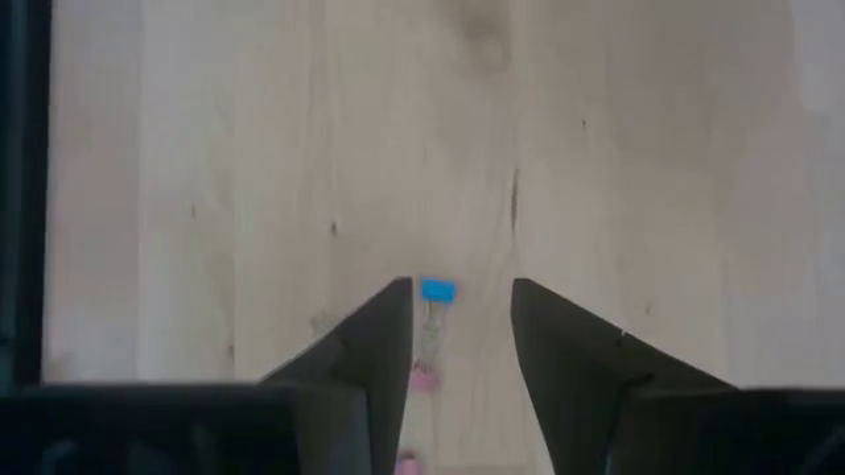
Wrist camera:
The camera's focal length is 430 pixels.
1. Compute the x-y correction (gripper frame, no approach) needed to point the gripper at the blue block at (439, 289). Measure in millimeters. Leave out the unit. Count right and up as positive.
[-3, -36]
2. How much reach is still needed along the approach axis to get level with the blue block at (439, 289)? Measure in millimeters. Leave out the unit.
83
